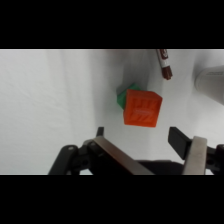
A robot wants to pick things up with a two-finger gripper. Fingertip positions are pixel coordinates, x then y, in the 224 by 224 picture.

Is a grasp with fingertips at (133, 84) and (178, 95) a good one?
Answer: No

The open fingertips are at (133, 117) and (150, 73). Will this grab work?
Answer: No

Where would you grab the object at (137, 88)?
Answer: [[139, 127], [154, 85]]

